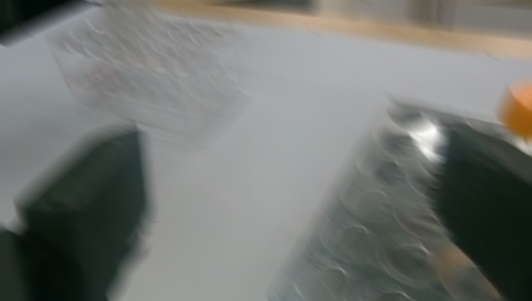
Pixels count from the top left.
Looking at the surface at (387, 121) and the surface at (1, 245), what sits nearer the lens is the surface at (1, 245).
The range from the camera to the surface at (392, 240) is 15.8 centimeters.
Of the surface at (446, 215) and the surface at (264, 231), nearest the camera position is the surface at (446, 215).
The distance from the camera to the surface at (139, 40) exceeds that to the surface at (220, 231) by 8.2 centimeters.
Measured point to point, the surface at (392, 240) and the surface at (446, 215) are 6.2 centimeters apart.
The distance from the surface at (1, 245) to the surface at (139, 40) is 31.1 centimeters.
